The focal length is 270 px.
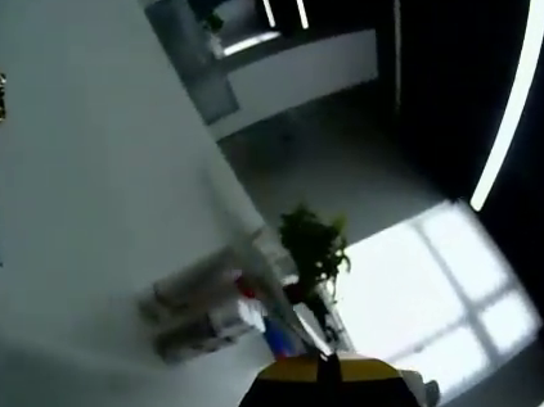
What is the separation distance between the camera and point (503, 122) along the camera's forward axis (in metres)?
1.375

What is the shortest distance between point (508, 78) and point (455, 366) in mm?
2530

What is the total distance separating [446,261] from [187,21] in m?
2.661

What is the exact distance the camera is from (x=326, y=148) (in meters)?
3.166

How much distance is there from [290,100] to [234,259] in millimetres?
2811

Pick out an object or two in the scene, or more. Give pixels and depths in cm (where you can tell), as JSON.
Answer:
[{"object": "counter", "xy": [75, 344]}, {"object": "green plant", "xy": [313, 248], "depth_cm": 103.0}]

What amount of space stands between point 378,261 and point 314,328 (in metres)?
1.852

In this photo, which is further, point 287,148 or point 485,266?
point 287,148

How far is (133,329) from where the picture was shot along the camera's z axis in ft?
0.811

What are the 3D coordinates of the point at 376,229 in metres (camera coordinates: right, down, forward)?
(0.999, 0.239, 2.482)

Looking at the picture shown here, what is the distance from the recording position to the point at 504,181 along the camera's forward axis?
6.250 ft

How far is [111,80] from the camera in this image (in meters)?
0.413

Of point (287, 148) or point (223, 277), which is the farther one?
point (287, 148)

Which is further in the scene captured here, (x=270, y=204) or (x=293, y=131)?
(x=293, y=131)

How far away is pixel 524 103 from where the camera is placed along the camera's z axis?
1116 millimetres

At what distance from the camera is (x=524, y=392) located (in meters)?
1.095

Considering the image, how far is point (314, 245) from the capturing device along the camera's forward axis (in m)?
1.038

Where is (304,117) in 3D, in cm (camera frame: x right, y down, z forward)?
(39.9, -116.3, 353.0)
